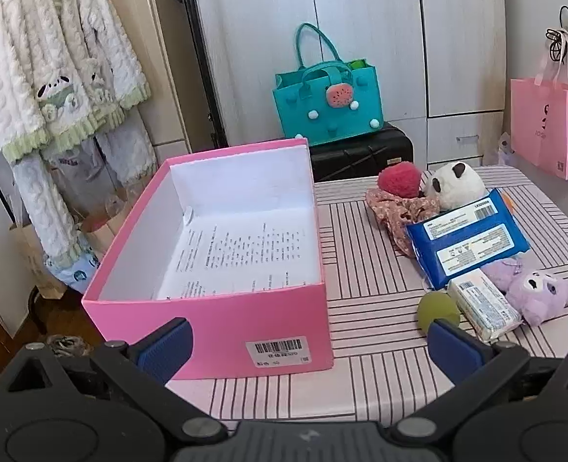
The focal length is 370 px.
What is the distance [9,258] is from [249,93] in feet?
3.85

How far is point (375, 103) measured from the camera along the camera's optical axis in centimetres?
99.9

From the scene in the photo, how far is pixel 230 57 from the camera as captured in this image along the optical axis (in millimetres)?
1055

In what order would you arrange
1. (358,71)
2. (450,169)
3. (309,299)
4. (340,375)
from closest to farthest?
(309,299)
(340,375)
(450,169)
(358,71)

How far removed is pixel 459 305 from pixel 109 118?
3.471 ft

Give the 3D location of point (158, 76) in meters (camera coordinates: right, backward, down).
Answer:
(-0.449, -1.165, -0.544)

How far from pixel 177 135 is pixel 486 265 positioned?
119.8 cm

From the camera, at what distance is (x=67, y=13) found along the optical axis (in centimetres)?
77.9

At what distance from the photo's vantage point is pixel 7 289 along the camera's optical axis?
1.18 m

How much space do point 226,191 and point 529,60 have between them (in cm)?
113.6

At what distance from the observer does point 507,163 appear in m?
1.17

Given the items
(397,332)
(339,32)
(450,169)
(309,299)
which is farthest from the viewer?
(339,32)

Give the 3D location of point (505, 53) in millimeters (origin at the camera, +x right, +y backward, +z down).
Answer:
(808, -1059, -668)

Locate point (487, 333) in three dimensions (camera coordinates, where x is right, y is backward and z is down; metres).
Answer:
(0.188, -0.294, 0.096)

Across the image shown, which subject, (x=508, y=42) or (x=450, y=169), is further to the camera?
(x=508, y=42)

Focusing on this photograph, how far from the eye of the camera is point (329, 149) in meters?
1.04

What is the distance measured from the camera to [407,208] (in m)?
0.45

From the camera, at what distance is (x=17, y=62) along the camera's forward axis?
2.071 feet

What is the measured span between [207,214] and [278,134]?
734 millimetres

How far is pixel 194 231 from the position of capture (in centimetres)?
53.3

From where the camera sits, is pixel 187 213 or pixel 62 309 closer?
pixel 187 213

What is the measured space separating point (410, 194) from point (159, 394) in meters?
0.45

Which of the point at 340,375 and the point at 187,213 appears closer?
the point at 340,375
